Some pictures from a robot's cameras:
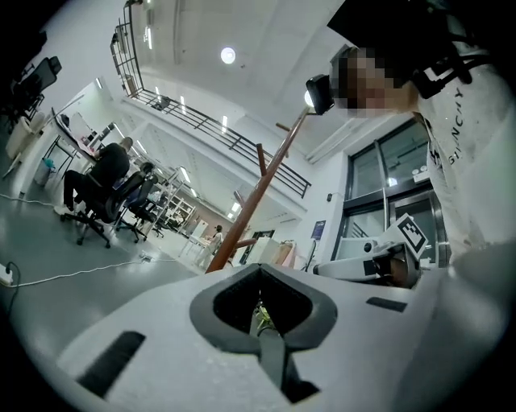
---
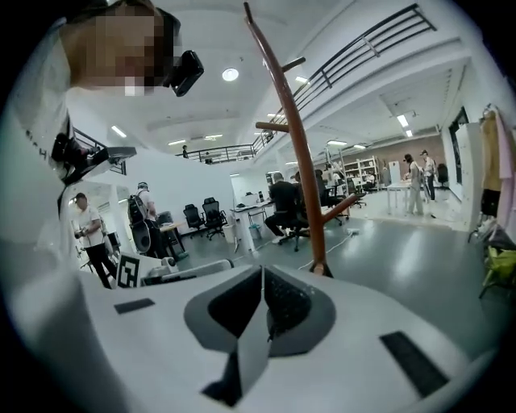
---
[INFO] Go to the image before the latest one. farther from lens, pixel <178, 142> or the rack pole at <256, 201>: pixel <178, 142>
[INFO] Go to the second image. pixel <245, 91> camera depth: 3.51 metres
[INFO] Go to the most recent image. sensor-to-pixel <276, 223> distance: 2.10 metres
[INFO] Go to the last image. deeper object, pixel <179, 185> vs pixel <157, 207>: pixel <179, 185>
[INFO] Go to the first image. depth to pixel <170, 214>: 4.54 metres
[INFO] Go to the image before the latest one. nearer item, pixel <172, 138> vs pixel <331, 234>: pixel <331, 234>
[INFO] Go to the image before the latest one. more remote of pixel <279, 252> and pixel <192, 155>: pixel <192, 155>
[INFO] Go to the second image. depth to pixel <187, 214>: 3.61 metres
